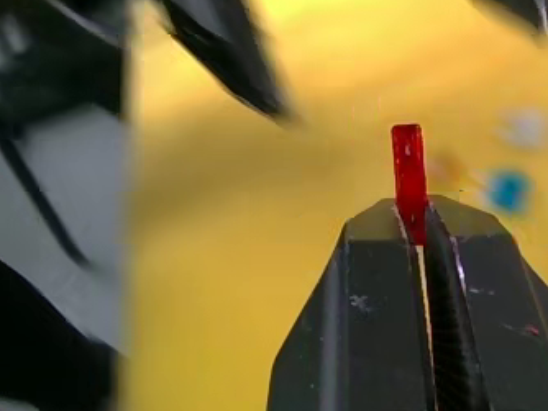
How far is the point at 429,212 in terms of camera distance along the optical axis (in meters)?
0.088

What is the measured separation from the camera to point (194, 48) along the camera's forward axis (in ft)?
0.470

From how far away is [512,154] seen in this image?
0.894 ft

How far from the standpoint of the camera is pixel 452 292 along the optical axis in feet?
0.227

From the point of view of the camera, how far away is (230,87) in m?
0.139

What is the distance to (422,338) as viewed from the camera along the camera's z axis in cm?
6.3

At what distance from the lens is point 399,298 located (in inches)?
2.63

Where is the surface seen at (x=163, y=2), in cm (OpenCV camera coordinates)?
(-2.5, -4.7, 14.7)

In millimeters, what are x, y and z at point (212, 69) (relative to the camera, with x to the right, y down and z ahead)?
(-13, -30, 141)

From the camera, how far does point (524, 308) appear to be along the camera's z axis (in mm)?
65

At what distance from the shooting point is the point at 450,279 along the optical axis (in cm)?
7.1

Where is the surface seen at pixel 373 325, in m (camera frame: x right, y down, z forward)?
(0.010, 0.012, 0.064)
